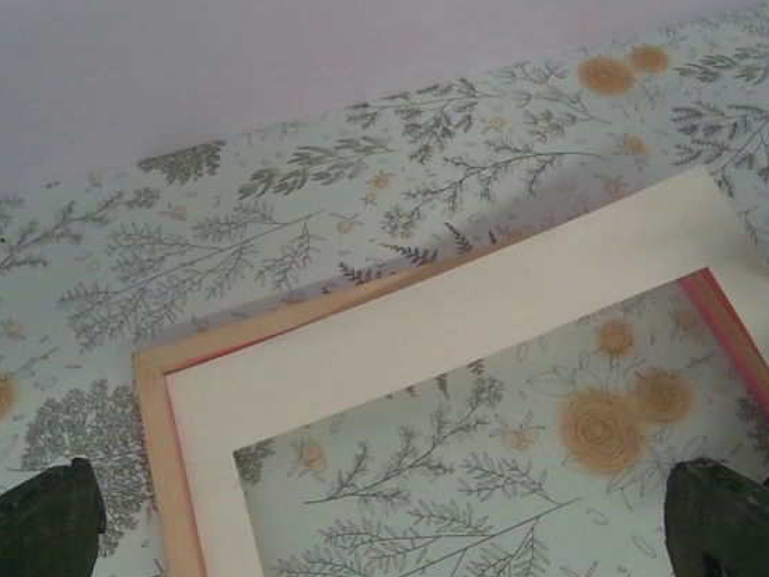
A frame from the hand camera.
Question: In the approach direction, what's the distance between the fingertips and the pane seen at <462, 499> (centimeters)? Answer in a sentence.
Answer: Counting only the direction the gripper points, the pane seen at <462, 499> is ahead of the jaw tips by 15.7 centimeters.

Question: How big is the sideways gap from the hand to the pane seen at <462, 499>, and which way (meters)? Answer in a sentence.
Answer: Lining my fingers up with the pane seen at <462, 499> takes a sideways move of 0.044 meters right.

